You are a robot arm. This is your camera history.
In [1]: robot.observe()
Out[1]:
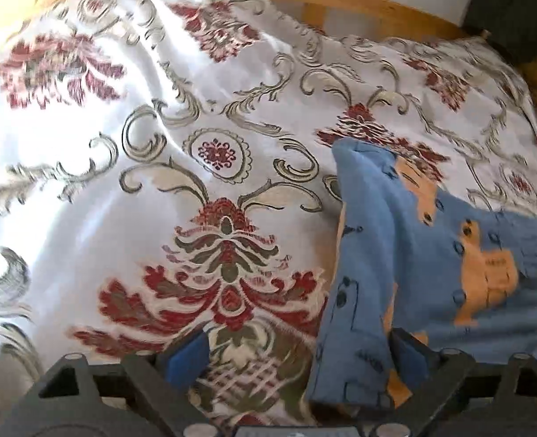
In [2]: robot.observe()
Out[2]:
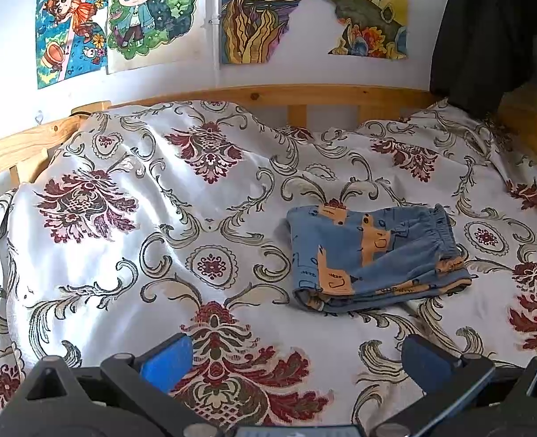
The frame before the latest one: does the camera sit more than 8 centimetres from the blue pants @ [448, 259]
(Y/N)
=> Y.
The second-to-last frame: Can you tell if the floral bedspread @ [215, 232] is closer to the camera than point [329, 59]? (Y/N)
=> Y.
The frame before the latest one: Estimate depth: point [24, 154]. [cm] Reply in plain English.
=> The camera is 17.7 centimetres from point [24, 154].
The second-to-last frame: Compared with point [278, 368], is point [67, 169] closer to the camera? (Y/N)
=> N.
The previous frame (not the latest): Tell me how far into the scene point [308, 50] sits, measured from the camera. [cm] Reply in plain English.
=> Maybe 45.6 centimetres.
